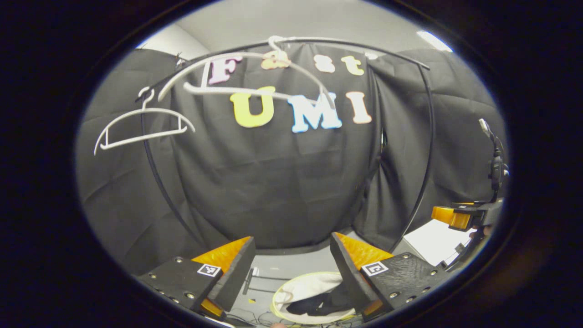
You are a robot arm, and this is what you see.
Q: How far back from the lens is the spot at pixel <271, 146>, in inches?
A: 38.2 in
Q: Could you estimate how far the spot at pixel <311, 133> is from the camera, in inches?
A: 38.5 in
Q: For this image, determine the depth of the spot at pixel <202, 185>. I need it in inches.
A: 34.9 in
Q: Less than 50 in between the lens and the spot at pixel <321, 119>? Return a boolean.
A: True
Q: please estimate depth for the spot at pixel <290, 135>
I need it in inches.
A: 38.3 in
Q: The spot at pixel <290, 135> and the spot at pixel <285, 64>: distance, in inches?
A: 26.2 in
